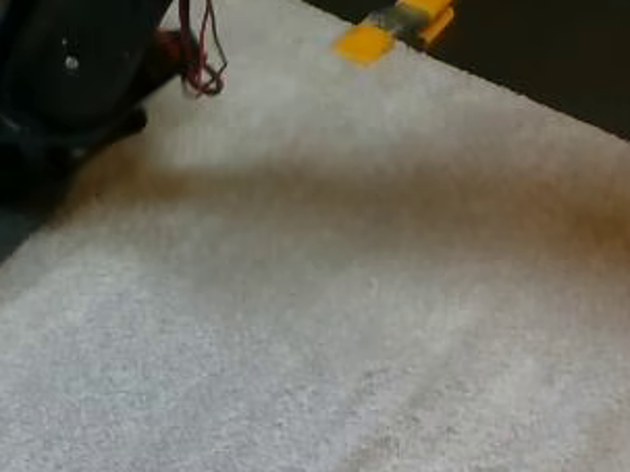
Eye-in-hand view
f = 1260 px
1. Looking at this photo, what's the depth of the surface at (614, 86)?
113.4 centimetres
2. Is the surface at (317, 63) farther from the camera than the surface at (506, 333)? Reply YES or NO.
YES
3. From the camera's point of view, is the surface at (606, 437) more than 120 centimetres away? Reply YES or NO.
NO
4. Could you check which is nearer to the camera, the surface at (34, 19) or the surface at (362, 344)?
the surface at (34, 19)
